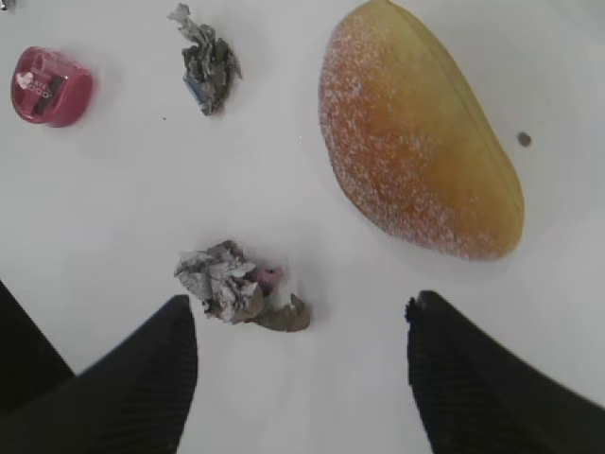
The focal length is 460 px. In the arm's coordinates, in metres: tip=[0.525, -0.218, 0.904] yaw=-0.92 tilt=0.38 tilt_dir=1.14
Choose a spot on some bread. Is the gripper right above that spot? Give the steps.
Bread: pixel (421, 133)
Going straight down, the gripper lands at: (338, 237)
Gap right in the image ≈ 0.035 m
Gap up in the image ≈ 0.049 m
Image right, in the arm's axes = (cos(yaw), sin(yaw)) = (cos(-0.92), sin(-0.92)) = (0.606, -0.796)
Image up, in the arm's axes = (-sin(yaw), cos(yaw)) = (0.796, 0.606)
Move = gap right · image right + gap up · image up = 0.035 · (0.606, -0.796) + 0.049 · (0.796, 0.606) = (0.060, 0.002) m
New position = tip + move = (0.525, -0.218) + (0.060, 0.002) = (0.585, -0.216) m
Length of the move = √(0.060² + 0.002²) = 0.060 m
Lined up (within 0.02 m)? 0.060 ≥ 0.02, so no
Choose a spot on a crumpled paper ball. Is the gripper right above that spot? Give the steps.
Crumpled paper ball: pixel (227, 281)
Going straight down, the gripper lands at: (338, 237)
Gap right in the image ≈ -0.054 m
Gap up in the image ≈ -0.019 m
Image right, in the arm's axes = (cos(yaw), sin(yaw)) = (cos(-0.92), sin(-0.92)) = (0.606, -0.796)
Image up, in the arm's axes = (-sin(yaw), cos(yaw)) = (0.796, 0.606)
Move = gap right · image right + gap up · image up = -0.054 · (0.606, -0.796) + (-0.019) · (0.796, 0.606) = (-0.048, 0.031) m
New position = tip + move = (0.525, -0.218) + (-0.048, 0.031) = (0.477, -0.187) m
Length of the move = √((-0.048)² + 0.031²) = 0.057 m
Lined up (within 0.02 m)? 0.057 ≥ 0.02, so no
